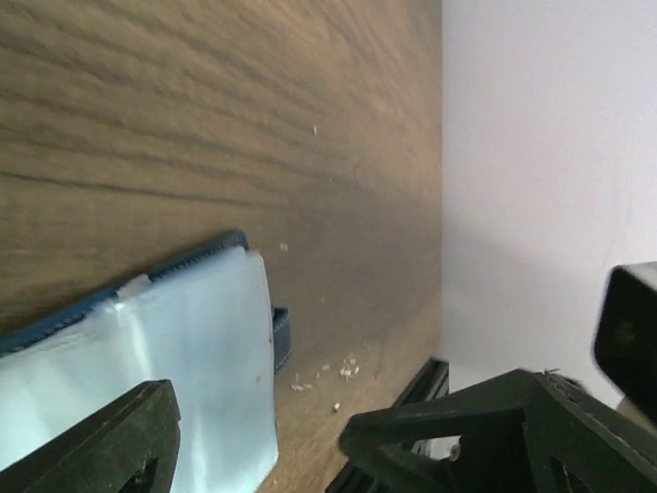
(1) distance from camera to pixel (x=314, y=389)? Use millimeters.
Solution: Roughly 283 millimeters from the viewpoint.
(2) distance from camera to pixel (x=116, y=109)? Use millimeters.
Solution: Roughly 146 millimeters from the viewpoint.
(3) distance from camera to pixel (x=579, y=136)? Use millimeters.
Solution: Roughly 645 millimeters from the viewpoint.
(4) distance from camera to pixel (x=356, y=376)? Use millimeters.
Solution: Roughly 351 millimeters from the viewpoint.
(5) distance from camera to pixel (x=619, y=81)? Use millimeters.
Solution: Roughly 625 millimeters from the viewpoint.
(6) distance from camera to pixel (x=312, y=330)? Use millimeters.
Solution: Roughly 279 millimeters from the viewpoint.
